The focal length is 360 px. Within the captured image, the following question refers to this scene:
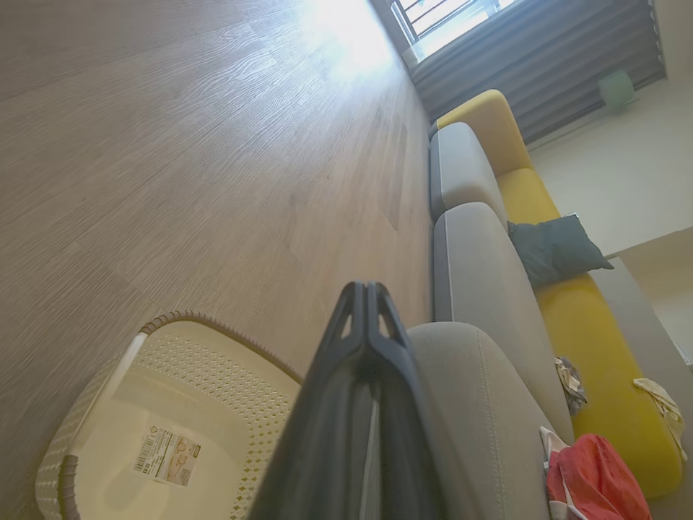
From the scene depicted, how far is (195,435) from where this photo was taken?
1.669 feet

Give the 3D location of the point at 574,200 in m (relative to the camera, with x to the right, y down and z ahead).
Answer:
(1.754, -0.459, 2.577)

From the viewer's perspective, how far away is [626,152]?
2.573 metres

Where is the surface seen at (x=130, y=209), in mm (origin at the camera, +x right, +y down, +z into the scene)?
(-331, -77, 564)

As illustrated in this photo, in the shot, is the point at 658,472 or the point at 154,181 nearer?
the point at 154,181

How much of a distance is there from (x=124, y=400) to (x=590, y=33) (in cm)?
399.8

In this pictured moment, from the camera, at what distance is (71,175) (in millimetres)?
510

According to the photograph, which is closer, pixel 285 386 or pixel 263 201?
pixel 285 386

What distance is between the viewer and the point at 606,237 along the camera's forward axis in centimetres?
217.8

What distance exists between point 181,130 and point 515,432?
32.33 inches

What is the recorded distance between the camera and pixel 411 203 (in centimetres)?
176.6

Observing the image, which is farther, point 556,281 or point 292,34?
point 556,281

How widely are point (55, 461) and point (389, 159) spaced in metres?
1.656

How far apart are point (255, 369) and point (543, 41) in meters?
3.725

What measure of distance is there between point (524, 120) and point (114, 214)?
3783mm

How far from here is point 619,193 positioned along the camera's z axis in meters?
2.354

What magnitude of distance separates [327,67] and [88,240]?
1314 millimetres

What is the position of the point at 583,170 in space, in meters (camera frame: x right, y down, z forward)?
(1.956, -0.743, 2.742)

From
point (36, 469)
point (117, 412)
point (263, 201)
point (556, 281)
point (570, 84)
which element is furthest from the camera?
point (570, 84)

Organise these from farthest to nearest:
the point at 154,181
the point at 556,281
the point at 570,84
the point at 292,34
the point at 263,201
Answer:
the point at 570,84, the point at 556,281, the point at 292,34, the point at 263,201, the point at 154,181

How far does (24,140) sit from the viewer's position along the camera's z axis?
0.478m

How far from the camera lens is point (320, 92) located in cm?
134.6

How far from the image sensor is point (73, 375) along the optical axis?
0.430 metres
